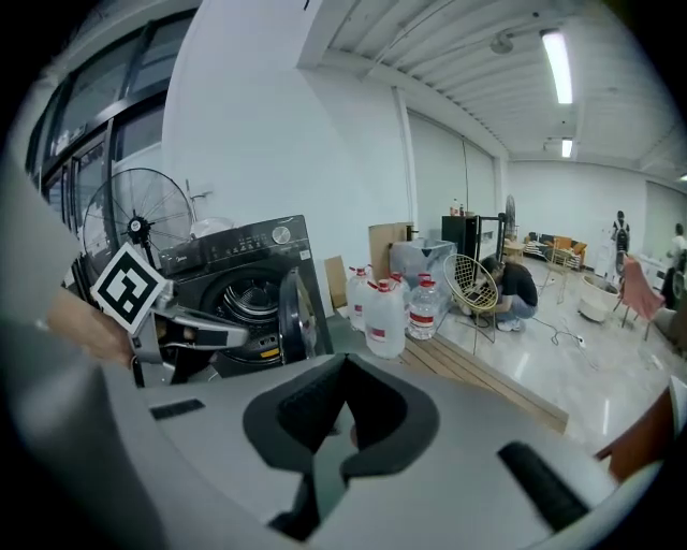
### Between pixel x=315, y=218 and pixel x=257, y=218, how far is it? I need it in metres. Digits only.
0.48

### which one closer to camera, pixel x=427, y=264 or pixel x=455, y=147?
pixel x=427, y=264

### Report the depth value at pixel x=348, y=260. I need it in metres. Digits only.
1.61

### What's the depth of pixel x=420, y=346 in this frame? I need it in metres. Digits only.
1.13

